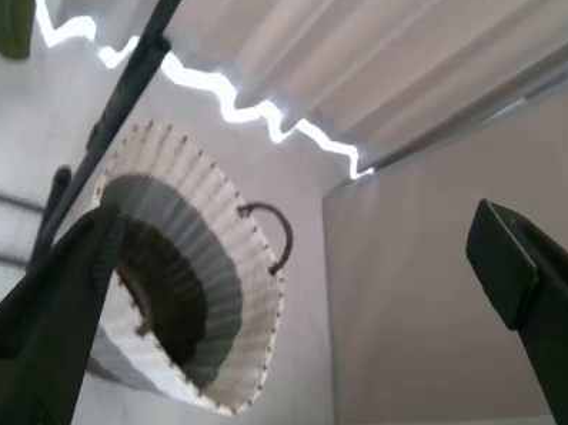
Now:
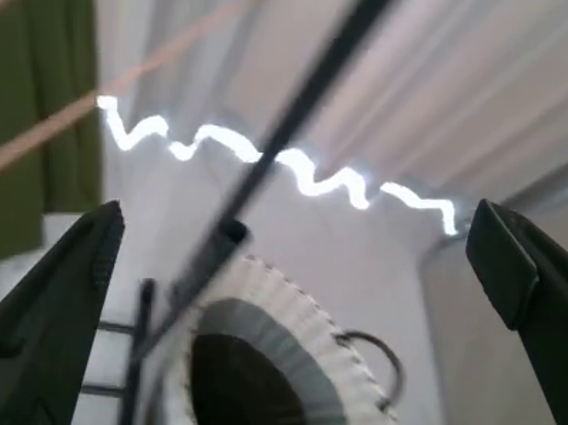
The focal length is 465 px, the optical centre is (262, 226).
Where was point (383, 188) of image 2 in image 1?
[298, 127]
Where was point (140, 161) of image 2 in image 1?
[66, 61]
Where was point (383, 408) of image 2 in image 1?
[273, 272]
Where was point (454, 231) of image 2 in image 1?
[356, 175]
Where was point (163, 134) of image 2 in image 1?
[91, 38]
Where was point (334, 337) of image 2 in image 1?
[238, 210]
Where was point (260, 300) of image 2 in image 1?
[173, 178]
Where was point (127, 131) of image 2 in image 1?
[54, 27]
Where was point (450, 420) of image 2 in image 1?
[335, 331]
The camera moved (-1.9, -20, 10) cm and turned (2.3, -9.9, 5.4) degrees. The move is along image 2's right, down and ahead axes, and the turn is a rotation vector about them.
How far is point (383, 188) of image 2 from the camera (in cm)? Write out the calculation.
Match in image 1: (298, 127)
Lens distortion: small
With the camera's turn undone = (298, 127) rotated by (-2.3, 9.9, -5.4) degrees = (371, 137)
Parallax in y = 137 − 188 = -51 px
Pixels from centre = 137 − 226 = -89 px
Depth = (focal length × move down − pixels from centre × move ahead) ÷ parallax = (465 × (-20) − (-89) × 10) ÷ (-51) = (-9300 − (-890)) ÷ (-51) = -8410 ÷ (-51) = 164.9 cm
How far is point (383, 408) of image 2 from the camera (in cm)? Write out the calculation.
Match in image 1: (273, 272)
Lens distortion: small
With the camera's turn undone = (273, 272) rotated by (-2.3, 9.9, -5.4) degrees = (360, 287)
Parallax in y = 287 − 408 = -121 px
Pixels from centre = 287 − 226 = 61 px
Depth = (focal length × move down − pixels from centre × move ahead) ÷ parallax = (465 × (-20) − 61 × 10) ÷ (-121) = (-9300 − 610) ÷ (-121) = -9910 ÷ (-121) = 81.9 cm
